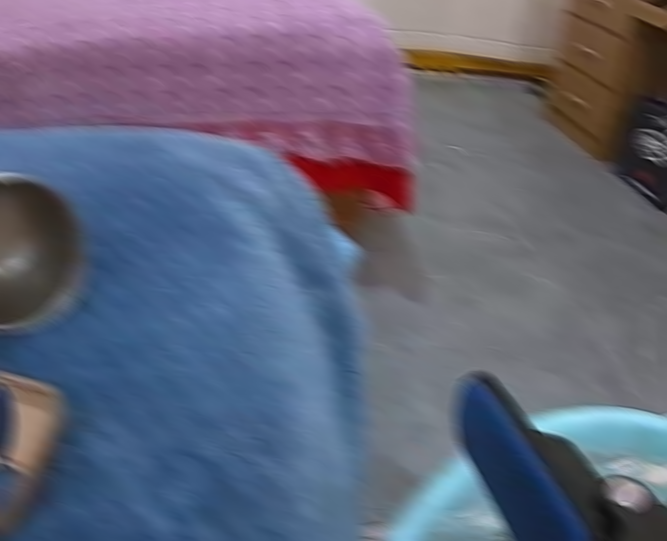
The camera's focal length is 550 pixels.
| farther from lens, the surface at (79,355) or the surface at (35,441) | The surface at (79,355). |
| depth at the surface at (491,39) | 2.405 meters. |
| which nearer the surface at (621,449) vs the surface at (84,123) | The surface at (621,449). |
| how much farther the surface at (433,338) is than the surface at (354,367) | 0.644 meters. |
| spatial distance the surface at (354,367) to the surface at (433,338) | 0.670 meters. |
